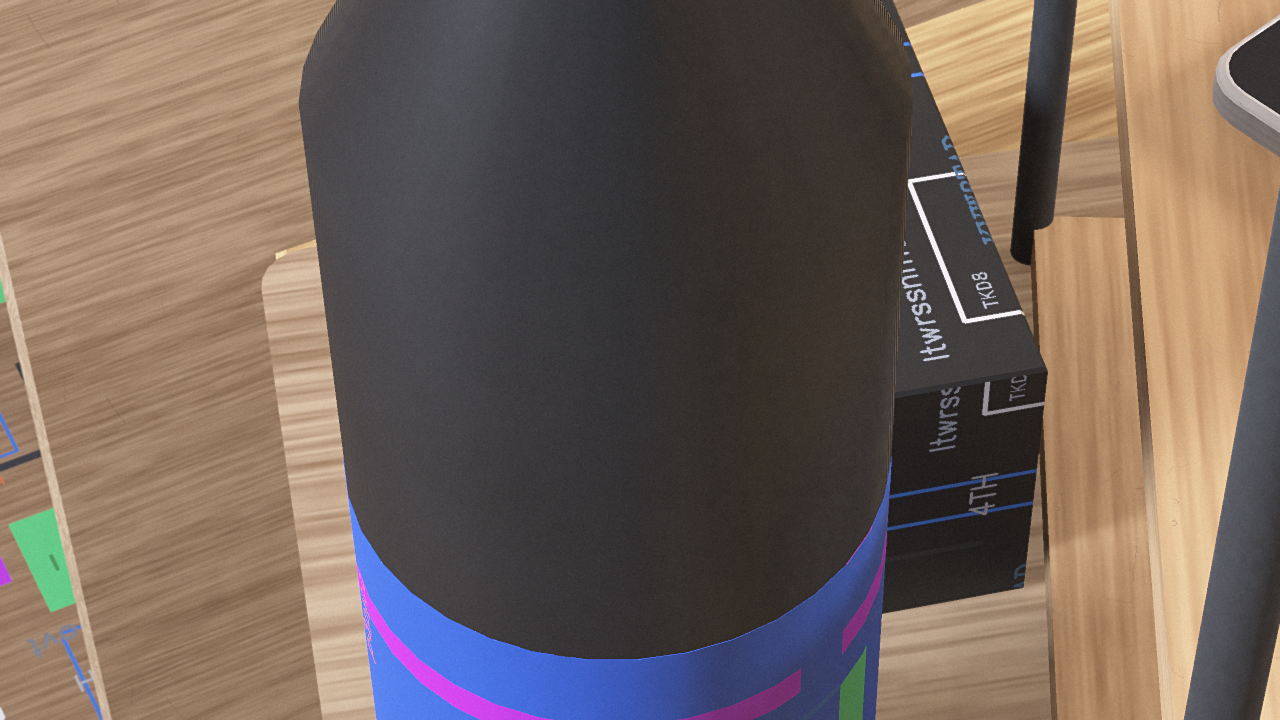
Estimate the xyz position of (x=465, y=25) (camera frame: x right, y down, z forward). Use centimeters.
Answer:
(-2.3, -4.4, 42.3)

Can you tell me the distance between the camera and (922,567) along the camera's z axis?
67.9 centimetres

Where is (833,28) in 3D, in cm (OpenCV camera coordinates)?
(2.6, -4.5, 43.7)

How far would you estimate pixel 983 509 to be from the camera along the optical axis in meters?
0.67

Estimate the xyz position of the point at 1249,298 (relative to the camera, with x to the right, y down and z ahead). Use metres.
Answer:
(0.098, -0.010, 0.518)

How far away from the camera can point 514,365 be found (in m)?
0.44

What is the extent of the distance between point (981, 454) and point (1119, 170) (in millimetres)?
149

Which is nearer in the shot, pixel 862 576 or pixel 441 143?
pixel 441 143

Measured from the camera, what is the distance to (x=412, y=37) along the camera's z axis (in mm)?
430

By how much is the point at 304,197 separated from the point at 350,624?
0.51 m

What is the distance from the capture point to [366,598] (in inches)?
20.50

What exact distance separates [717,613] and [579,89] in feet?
0.32

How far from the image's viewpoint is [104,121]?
111.5 centimetres

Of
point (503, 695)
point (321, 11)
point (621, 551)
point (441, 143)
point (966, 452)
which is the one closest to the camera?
point (441, 143)

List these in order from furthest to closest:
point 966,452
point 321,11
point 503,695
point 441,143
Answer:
1. point 321,11
2. point 966,452
3. point 503,695
4. point 441,143

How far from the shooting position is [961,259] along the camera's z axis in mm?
662

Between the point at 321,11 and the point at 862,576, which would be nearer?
the point at 862,576

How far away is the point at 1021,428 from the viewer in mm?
652

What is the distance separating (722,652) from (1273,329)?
155mm

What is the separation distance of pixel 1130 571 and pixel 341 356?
258mm

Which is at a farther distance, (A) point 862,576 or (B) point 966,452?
(B) point 966,452

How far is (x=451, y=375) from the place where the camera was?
1.471 ft

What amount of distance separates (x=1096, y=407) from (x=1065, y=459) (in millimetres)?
17
